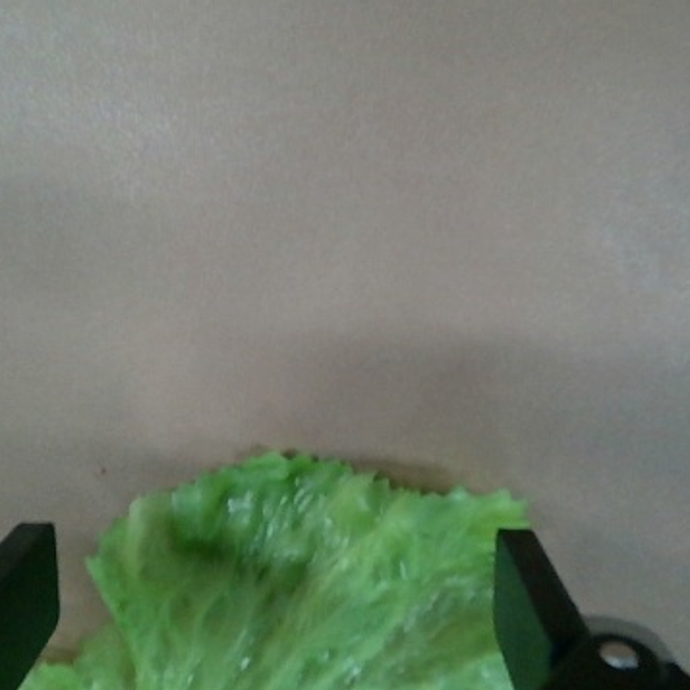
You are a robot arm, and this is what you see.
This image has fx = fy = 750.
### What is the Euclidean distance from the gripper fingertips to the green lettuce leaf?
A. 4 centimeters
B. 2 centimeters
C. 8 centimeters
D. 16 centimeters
B.

